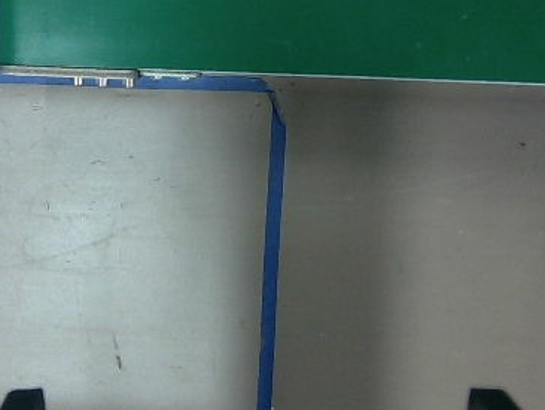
What's the length of the vector from the surface at (x=542, y=140) to the surface at (x=142, y=360)?
1) 0.68 m
2) 0.46 m
3) 0.31 m
Answer: 3) 0.31 m
Could you check if the surface at (x=346, y=143) is closer to the camera than 0.83 m?
1) No
2) Yes
Answer: 2) Yes
how far apart the surface at (x=492, y=154) and the surface at (x=276, y=146)
1) 0.14 m
2) 0.08 m
Answer: 1) 0.14 m
Which one is closer to the lens, the surface at (x=300, y=69) or the surface at (x=276, y=146), in this image?
1) the surface at (x=300, y=69)
2) the surface at (x=276, y=146)
Answer: 1) the surface at (x=300, y=69)
the depth at the surface at (x=17, y=349)?
1) 0.23 m
2) 0.33 m
3) 0.70 m
4) 0.48 m
Answer: 4) 0.48 m
Calculate the distance from the surface at (x=17, y=349) to the surface at (x=346, y=143).
1) 1.89 m
2) 0.99 m
3) 0.52 m
4) 0.27 m
Answer: 4) 0.27 m
